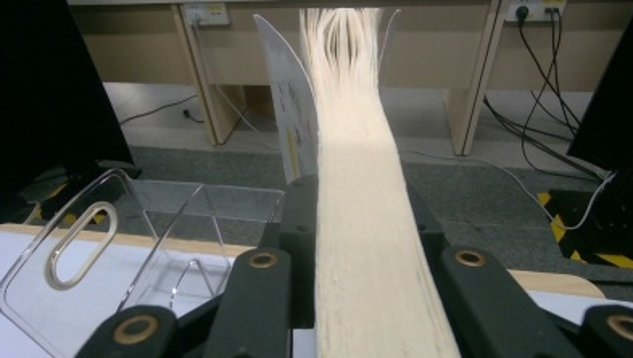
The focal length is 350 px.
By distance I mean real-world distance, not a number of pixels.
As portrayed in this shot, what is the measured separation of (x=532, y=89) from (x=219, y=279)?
145.3cm

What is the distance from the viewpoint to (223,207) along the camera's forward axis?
1.099ft

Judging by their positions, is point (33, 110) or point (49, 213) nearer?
point (33, 110)

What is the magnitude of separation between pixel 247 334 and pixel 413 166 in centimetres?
161.3

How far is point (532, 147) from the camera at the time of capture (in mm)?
1662

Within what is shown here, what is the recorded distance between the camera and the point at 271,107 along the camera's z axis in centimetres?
199.5

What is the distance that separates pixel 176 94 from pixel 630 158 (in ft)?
7.62

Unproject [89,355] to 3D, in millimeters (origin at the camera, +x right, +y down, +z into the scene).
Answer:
(-34, 26, 51)

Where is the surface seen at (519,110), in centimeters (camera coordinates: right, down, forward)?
(110.6, -37.4, 190.2)

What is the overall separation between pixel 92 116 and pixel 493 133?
5.985 ft

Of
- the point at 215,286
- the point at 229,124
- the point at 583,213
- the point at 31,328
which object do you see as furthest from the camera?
the point at 229,124

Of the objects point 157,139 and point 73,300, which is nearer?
point 73,300

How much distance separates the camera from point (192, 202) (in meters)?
0.33

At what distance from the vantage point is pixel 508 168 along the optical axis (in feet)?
5.08

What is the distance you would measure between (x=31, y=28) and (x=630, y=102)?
191.1 cm

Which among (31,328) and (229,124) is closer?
(31,328)

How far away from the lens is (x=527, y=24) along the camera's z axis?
123.6 centimetres

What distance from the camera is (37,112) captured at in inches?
51.15

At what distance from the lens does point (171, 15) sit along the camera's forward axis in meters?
1.42

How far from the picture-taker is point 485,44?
1311 mm

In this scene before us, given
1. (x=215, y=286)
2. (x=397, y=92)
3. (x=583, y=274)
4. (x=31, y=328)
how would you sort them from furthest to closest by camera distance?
(x=397, y=92) > (x=583, y=274) > (x=215, y=286) > (x=31, y=328)

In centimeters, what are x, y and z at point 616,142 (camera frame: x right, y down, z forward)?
(99.4, -12.1, 115.6)

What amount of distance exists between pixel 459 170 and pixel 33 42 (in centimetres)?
169.1
